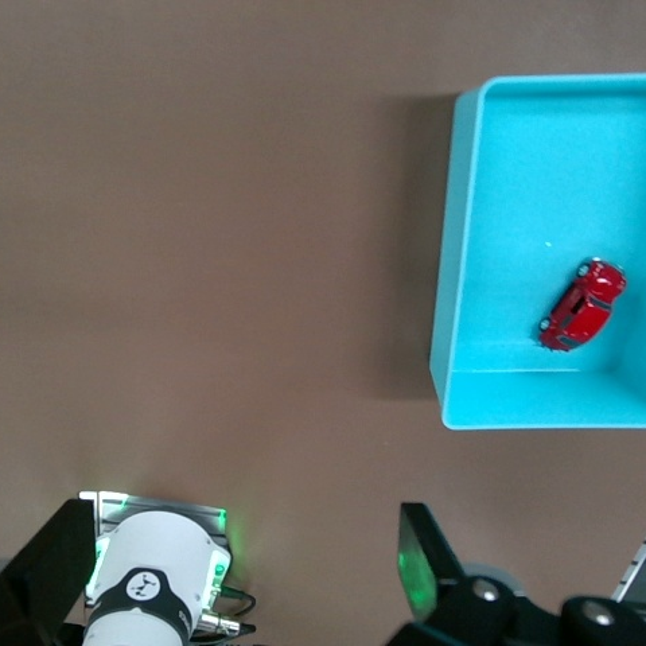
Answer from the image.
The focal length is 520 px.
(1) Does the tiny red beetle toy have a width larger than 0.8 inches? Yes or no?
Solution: yes
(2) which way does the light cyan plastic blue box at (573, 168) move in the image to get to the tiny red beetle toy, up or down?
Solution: down
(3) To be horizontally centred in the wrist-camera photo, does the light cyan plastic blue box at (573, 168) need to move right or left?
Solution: left
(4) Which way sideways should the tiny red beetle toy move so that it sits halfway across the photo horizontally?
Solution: left
